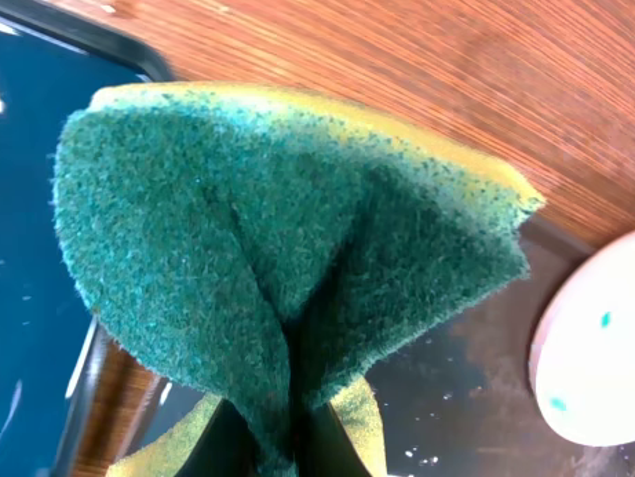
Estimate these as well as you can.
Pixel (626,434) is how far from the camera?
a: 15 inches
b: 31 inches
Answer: a
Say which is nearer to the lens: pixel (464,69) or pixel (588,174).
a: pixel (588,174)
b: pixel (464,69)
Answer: b
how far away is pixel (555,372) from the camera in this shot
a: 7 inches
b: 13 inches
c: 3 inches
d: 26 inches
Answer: b
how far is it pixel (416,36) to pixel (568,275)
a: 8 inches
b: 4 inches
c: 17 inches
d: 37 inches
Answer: a
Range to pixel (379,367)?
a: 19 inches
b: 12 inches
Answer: b
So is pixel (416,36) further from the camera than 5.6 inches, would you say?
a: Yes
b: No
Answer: a
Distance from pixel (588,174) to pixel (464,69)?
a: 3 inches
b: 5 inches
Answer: b
